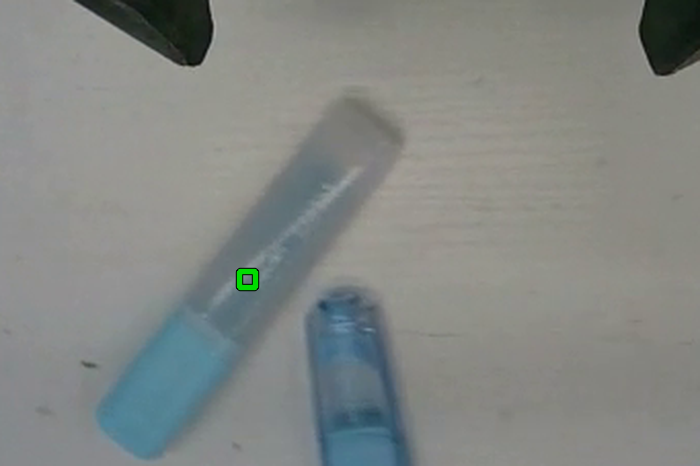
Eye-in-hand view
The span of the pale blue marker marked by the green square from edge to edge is 0.025 m.
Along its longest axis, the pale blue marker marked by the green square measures 0.121 m.
